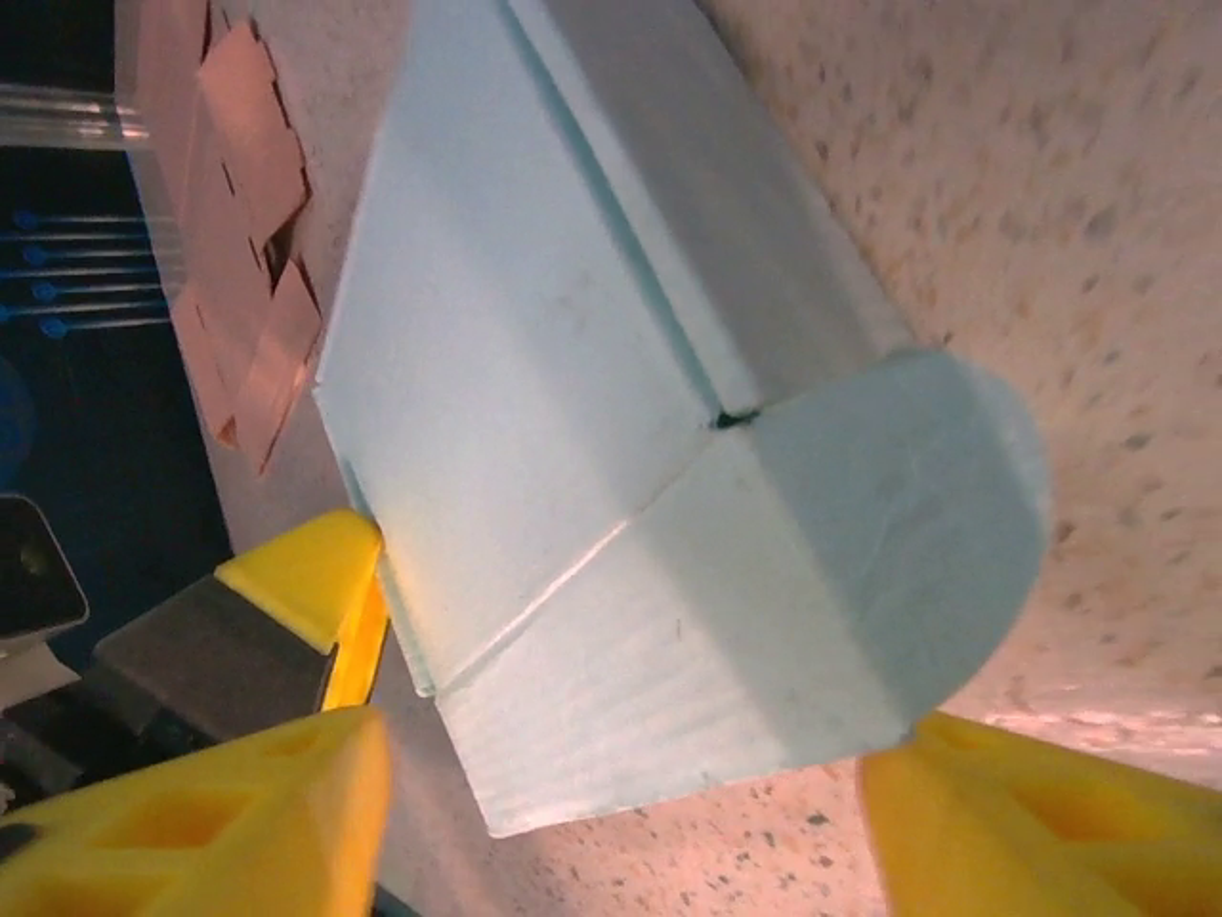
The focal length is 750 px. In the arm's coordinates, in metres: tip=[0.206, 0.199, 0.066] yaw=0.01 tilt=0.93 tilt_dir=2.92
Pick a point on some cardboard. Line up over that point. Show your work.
Cardboard: pixel (659, 593)
Spot straight below the gripper: (897, 610)
Offset right in the image ≈ -0.011 m
Offset up in the image ≈ 0.012 m
Image right, in the arm's axes = (cos(yaw), sin(yaw)) = (cos(0.01), sin(0.01)) = (1.000, 0.010)
Image up, in the arm's axes = (-sin(yaw), cos(yaw)) = (-0.010, 1.000)
Move = offset right × image right + offset up × image up = -0.011 × (1.000, 0.010) + 0.012 × (-0.010, 1.000) = (-0.011, 0.012) m
Target = tip + move = (0.206, 0.199) + (-0.011, 0.012) = (0.195, 0.211) m
Distance to move = √((-0.011)² + 0.012²) = 0.016 m
Already lined up (within 0.02 m)? 0.016 < 0.02, so yes
